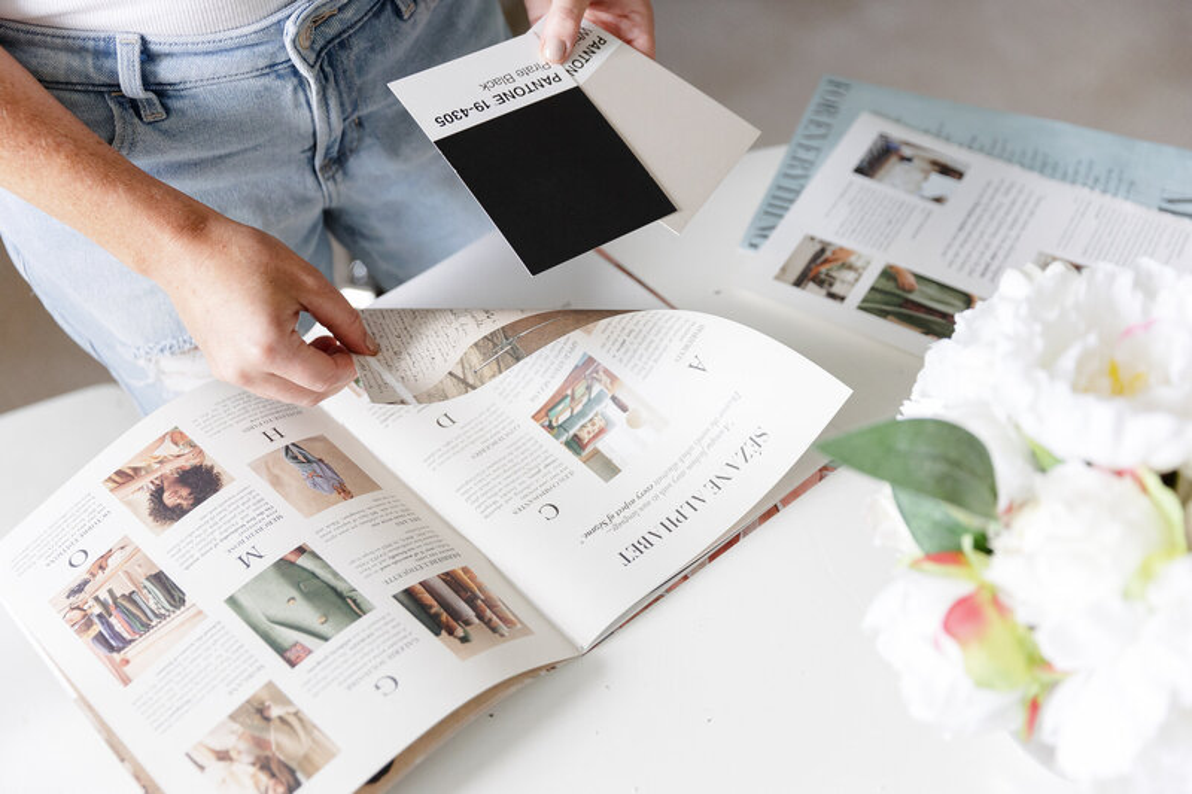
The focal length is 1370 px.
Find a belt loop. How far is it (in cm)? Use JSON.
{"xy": [134, 78], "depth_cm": 75.4}
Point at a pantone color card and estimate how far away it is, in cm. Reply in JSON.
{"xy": [532, 152], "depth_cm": 72.6}
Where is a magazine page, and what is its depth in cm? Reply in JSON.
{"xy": [605, 455], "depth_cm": 74.1}
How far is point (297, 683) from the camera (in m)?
0.649
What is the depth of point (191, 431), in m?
0.734
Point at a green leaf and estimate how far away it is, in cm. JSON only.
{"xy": [923, 461], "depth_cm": 50.8}
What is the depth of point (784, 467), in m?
0.721
